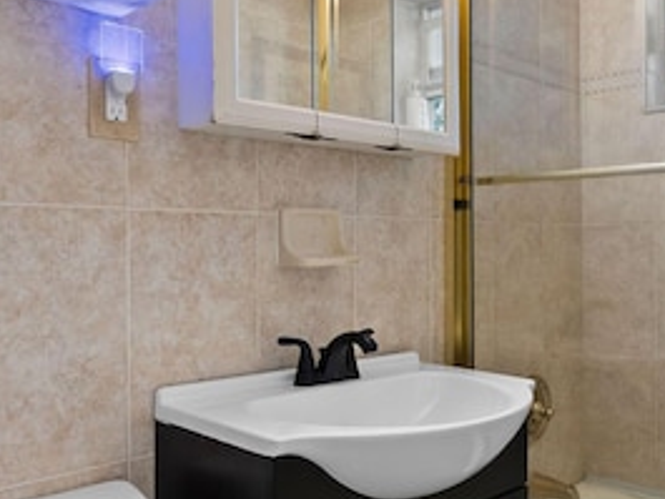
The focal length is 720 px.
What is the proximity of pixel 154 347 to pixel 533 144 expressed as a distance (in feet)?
3.57

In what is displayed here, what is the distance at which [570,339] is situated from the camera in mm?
1861

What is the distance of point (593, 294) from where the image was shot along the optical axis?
6.07ft

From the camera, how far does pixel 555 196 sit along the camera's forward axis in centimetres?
181

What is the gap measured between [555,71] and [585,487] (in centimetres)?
109

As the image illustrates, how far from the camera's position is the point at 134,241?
1255 millimetres

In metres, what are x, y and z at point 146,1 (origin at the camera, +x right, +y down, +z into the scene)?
(-0.27, -0.38, 1.15)

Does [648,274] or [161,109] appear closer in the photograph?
[161,109]

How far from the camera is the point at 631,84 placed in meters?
1.73

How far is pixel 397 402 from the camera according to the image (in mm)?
1456

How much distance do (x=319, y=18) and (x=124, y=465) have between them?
0.88 meters

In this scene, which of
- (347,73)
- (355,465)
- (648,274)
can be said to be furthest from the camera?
(648,274)

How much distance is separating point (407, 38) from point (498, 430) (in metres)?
0.91

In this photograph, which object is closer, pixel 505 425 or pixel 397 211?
pixel 505 425

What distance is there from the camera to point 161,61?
1.29 meters

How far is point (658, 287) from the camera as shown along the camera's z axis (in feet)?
5.70

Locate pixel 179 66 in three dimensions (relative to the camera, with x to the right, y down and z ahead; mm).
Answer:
(-257, -318, 1301)

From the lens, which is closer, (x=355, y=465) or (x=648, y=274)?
(x=355, y=465)

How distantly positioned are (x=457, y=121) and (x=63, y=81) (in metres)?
0.88

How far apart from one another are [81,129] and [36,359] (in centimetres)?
36

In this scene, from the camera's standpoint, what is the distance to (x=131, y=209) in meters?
1.25

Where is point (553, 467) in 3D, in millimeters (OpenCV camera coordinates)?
(583, 571, 1824)

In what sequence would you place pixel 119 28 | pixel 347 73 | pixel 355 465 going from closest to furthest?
1. pixel 355 465
2. pixel 119 28
3. pixel 347 73
